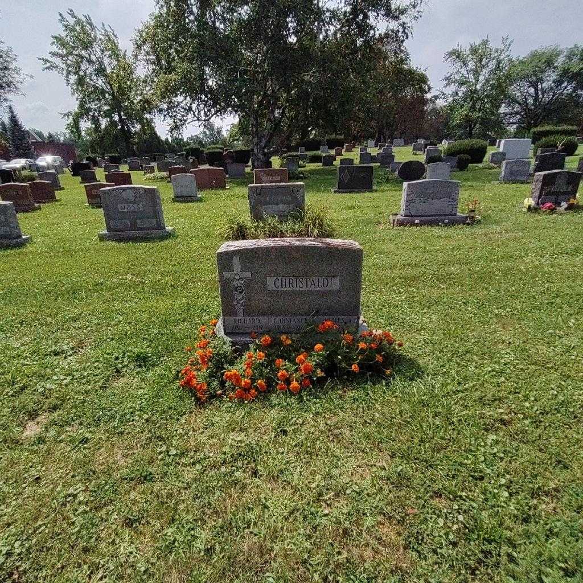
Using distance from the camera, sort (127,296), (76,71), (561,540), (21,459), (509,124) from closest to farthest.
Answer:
(561,540) → (21,459) → (127,296) → (76,71) → (509,124)

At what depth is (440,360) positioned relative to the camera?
346cm

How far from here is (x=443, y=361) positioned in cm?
345

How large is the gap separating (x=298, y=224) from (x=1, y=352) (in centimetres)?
521

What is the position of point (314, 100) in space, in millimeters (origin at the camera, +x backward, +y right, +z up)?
(-21875, 1441, 11939)

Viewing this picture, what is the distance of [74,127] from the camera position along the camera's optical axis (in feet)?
140

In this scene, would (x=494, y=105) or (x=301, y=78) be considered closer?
(x=301, y=78)

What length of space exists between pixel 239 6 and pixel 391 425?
22268mm

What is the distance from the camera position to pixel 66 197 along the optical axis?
1830 centimetres

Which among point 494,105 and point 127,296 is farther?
point 494,105

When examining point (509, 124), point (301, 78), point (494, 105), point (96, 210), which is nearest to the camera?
point (96, 210)

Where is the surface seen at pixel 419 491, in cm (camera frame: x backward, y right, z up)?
(-216, 79, -123)

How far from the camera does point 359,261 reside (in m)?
3.37

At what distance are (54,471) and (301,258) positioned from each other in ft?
8.20

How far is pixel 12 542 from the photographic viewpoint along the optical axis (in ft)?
6.42

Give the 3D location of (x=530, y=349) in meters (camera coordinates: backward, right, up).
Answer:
(-3.57, 2.43, -0.59)

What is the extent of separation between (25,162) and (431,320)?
1835 inches

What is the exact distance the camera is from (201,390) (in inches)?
119

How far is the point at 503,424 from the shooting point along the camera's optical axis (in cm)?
264

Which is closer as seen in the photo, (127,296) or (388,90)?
(127,296)

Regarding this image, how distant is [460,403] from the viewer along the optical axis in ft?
9.39

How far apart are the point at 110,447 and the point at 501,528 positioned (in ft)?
8.47

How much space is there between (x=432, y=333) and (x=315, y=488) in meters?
2.42
